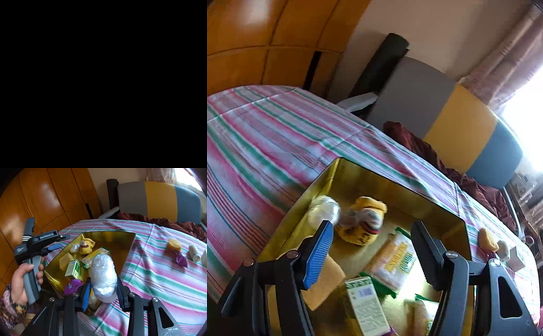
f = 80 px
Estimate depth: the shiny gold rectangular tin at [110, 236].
~32.2 cm
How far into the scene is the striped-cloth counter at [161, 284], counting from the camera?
~15.4 cm
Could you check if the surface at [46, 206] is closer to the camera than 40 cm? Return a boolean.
False
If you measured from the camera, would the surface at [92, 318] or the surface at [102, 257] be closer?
The surface at [102, 257]
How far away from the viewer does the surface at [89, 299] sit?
~15.3 cm
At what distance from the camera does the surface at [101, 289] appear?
~9.3 cm
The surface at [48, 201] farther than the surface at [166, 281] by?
~40.7 cm
